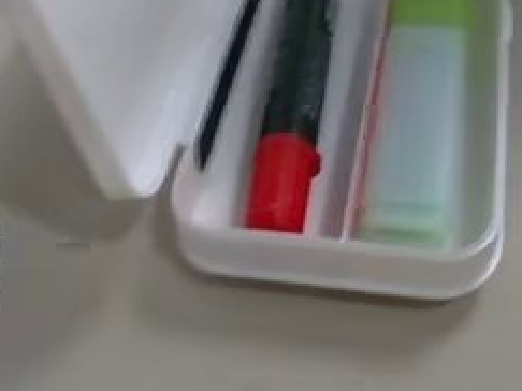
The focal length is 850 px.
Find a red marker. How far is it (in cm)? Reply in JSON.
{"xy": [286, 164], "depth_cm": 22.5}
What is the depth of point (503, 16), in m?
0.260
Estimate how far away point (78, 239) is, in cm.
23.9
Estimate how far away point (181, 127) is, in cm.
23.5
